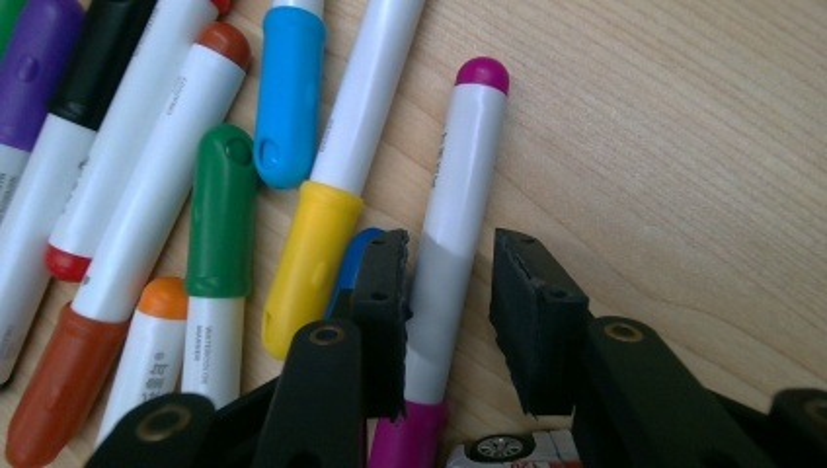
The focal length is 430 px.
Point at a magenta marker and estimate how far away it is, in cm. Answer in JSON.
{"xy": [406, 439], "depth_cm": 10.1}
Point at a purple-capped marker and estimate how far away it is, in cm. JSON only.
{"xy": [47, 28], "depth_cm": 11.9}
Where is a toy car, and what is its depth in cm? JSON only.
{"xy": [543, 449], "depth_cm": 10.7}
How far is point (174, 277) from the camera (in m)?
0.12
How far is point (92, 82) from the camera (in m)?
0.12
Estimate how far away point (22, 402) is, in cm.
11.4
